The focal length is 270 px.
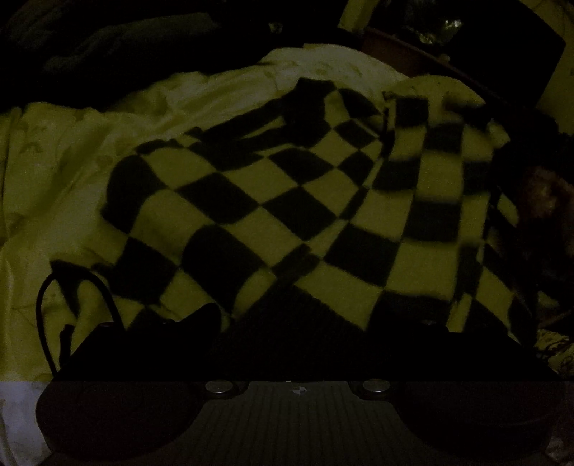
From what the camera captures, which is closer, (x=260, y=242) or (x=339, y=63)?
(x=260, y=242)

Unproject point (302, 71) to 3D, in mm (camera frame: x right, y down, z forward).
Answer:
(14, -259, 346)

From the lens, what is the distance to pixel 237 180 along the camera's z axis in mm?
217

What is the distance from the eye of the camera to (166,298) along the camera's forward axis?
0.484 feet

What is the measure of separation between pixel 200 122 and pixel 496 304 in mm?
375

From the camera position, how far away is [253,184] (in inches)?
8.69

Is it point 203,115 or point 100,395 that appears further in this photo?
point 203,115

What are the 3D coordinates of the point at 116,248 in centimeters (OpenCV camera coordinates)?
(-12.0, 0.4, 15.3)

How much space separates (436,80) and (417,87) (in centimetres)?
5.3

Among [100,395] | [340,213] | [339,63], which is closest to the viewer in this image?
[100,395]

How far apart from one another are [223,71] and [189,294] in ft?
1.16

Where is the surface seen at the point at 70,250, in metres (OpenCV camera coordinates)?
(-0.160, 0.006, 0.142)

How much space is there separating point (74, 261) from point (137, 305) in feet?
0.21

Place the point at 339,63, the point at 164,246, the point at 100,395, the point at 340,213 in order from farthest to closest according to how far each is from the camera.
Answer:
1. the point at 339,63
2. the point at 340,213
3. the point at 164,246
4. the point at 100,395

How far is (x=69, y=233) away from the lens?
0.15 meters

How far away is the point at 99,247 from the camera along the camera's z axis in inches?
5.87

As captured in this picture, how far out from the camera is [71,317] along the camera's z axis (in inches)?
4.89

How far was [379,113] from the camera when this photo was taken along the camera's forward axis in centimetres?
34.3

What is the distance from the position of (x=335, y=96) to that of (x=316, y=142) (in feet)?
0.35

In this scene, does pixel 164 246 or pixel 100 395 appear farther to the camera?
pixel 164 246

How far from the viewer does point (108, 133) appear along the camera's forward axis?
22.9cm

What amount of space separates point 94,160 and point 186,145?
0.11 metres

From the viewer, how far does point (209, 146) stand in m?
0.23
